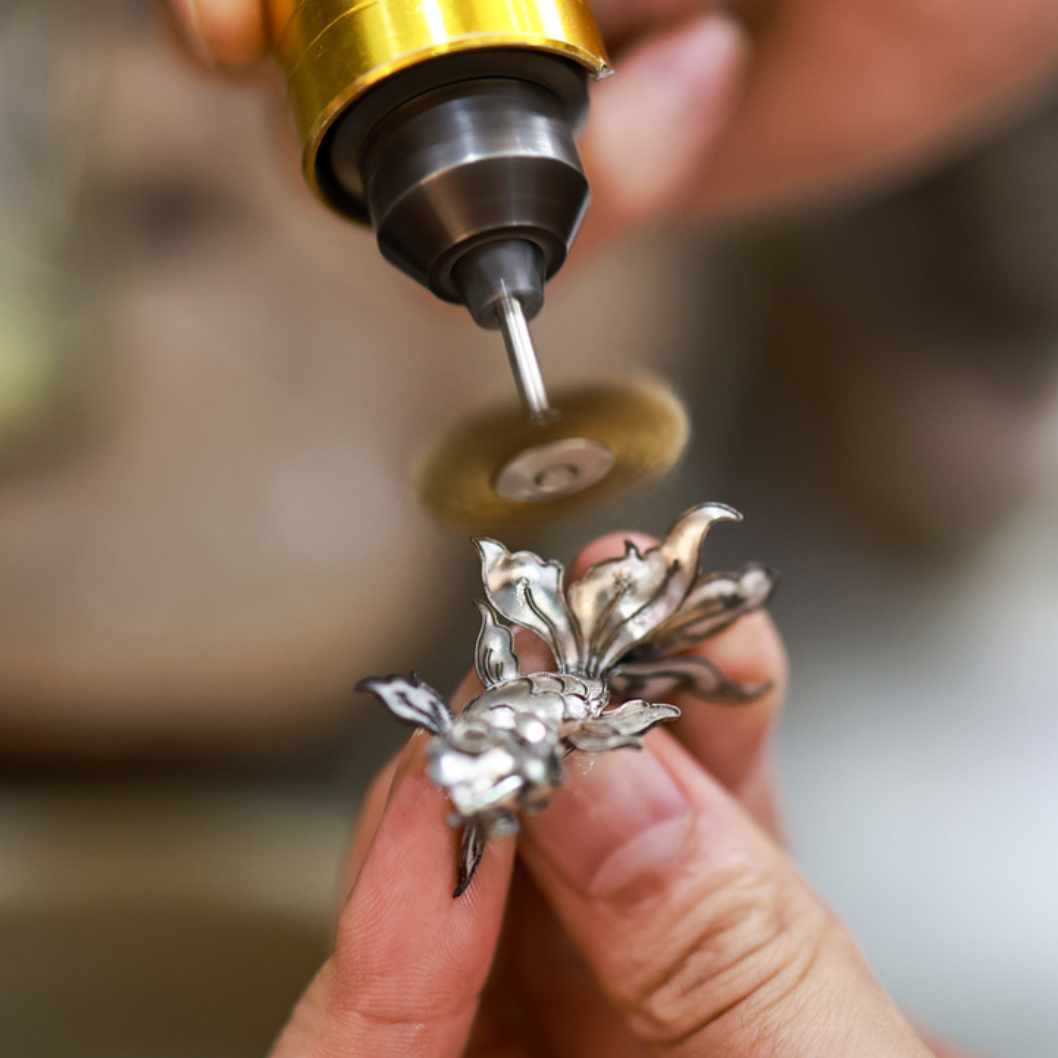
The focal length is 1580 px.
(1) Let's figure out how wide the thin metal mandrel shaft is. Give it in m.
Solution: 0.002 metres
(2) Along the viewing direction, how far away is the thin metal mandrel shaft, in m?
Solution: 0.127 metres
